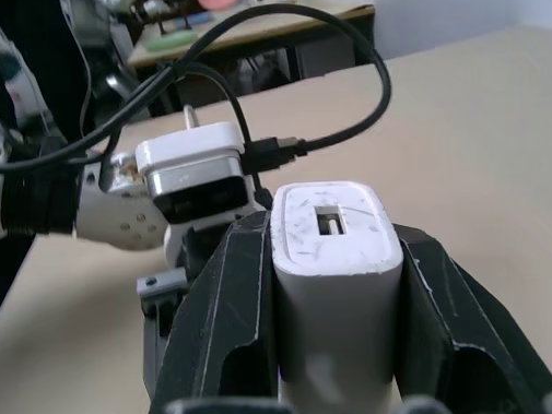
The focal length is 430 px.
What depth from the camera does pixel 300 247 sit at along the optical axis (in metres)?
0.07

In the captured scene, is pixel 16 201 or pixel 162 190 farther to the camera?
pixel 16 201

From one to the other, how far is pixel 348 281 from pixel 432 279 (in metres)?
0.01

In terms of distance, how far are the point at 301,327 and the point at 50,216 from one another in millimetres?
254

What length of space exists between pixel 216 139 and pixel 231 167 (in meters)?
0.01

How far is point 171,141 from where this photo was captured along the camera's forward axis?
19.6 centimetres

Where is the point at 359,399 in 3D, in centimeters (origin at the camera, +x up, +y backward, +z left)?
(-3.5, -7.9, -1.5)

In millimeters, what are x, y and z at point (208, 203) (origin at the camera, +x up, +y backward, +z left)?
(2, -207, 32)

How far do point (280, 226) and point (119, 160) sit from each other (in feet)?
0.79

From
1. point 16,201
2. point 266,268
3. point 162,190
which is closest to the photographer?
point 266,268

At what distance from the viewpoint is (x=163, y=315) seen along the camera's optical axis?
0.22 m

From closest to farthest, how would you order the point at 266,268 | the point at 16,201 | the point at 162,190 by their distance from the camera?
the point at 266,268 → the point at 162,190 → the point at 16,201

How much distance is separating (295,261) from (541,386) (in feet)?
0.12

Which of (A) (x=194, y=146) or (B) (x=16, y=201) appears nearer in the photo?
(A) (x=194, y=146)

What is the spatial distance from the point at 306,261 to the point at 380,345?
0.068 ft

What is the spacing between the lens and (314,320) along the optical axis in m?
0.07

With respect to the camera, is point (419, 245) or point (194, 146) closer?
point (419, 245)

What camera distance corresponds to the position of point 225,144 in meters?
0.19

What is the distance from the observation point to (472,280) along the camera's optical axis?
0.224 feet

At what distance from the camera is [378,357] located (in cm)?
7.5

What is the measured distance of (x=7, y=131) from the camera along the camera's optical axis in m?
0.27

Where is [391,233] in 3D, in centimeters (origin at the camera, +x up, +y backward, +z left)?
(-0.5, -7.5, -2.0)

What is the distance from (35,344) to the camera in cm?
29.2
